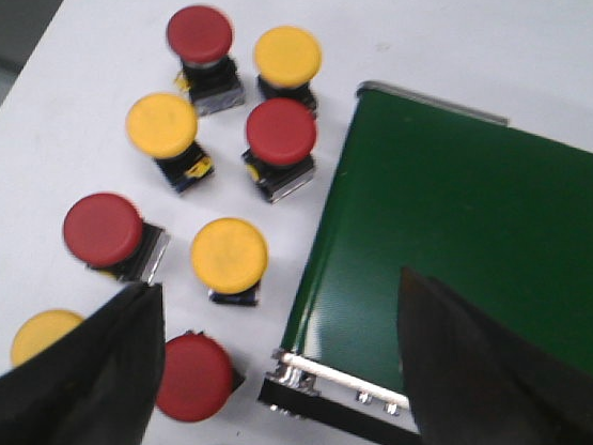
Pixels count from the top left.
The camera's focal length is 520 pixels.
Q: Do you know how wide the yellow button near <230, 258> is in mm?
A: 37 mm
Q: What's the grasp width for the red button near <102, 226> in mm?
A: 36 mm
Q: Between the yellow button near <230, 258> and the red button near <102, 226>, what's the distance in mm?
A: 66 mm
